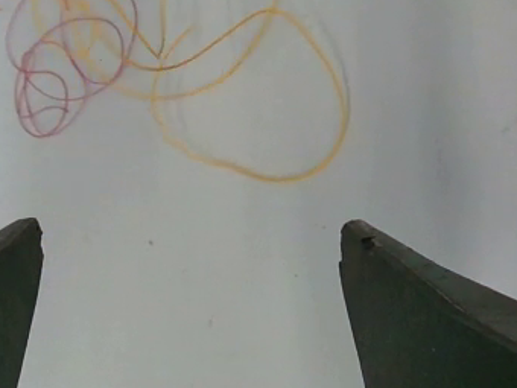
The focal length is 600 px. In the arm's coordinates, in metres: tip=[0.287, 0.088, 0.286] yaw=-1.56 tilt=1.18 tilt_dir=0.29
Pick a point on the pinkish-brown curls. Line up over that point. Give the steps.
Pinkish-brown curls: at (66, 58)
Going straight down, the gripper lands at: (433, 258)
Offset right in the image ≈ -0.307 m
Offset up in the image ≈ 0.193 m
Image right, in the arm's axes = (cos(yaw), sin(yaw)) = (cos(-1.56), sin(-1.56)) = (0.011, -1.000)
Image up, in the arm's axes = (-sin(yaw), cos(yaw)) = (1.000, 0.011)
Move = offset right × image right + offset up × image up = -0.307 × (0.011, -1.000) + 0.193 × (1.000, 0.011) = (0.190, 0.309) m
Target = tip + move = (0.287, 0.088) + (0.190, 0.309) = (0.477, 0.397) m
Distance to move = √(0.190² + 0.309²) = 0.363 m
Lined up before the move (within 0.02 m)? 0.363 ≥ 0.02, so no
